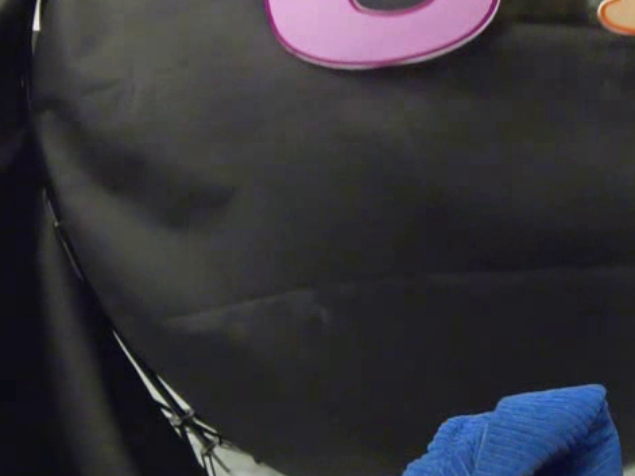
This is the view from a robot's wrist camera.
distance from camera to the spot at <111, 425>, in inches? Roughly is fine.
roughly 22 inches
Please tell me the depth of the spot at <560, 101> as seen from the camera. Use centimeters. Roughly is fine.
roughly 39 centimeters
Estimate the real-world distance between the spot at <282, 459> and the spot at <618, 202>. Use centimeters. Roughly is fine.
roughly 71 centimeters
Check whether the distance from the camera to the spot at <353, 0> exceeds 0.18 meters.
yes
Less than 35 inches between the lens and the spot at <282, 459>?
yes
